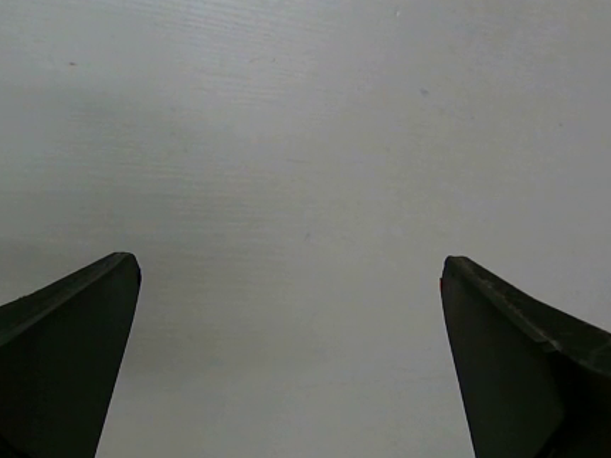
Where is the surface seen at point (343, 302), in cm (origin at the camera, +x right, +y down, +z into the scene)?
(2.6, 5.1, 38.7)

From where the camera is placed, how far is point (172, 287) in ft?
1.134

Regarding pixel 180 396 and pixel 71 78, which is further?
pixel 180 396

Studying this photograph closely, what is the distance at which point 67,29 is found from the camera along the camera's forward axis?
28.6cm

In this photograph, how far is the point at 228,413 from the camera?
0.385 meters

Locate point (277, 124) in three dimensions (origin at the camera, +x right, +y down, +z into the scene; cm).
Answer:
(-1.7, -6.4, 33.5)

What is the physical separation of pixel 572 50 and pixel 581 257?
163mm

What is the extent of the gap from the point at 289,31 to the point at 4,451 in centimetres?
27.9

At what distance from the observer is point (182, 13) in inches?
11.83

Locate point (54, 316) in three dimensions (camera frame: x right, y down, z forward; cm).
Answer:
(-4.7, 1.6, 10.4)

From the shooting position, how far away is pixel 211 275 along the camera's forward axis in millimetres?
351

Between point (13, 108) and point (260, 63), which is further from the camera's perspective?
point (260, 63)

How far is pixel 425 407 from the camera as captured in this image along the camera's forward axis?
1.440 ft

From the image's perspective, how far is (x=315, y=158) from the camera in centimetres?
34.9

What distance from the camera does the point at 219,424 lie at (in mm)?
386

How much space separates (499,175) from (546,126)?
49 mm

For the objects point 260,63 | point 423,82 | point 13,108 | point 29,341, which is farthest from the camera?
point 423,82

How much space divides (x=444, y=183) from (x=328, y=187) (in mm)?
86

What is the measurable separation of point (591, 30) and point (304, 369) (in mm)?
313

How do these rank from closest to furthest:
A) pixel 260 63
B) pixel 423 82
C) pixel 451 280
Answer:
pixel 451 280, pixel 260 63, pixel 423 82

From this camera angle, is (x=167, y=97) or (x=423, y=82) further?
(x=423, y=82)

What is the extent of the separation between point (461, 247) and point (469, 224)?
0.018 m

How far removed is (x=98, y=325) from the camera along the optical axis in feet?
0.414
